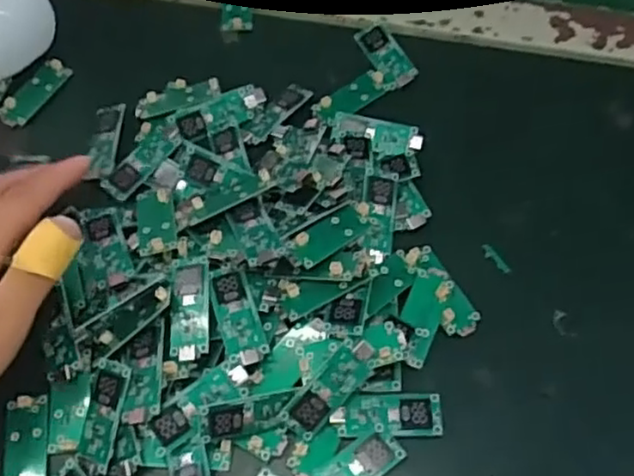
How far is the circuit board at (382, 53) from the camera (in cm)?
41.1
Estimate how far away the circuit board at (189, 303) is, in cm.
31.7
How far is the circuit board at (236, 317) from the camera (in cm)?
31.4
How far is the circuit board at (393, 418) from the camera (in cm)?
30.5
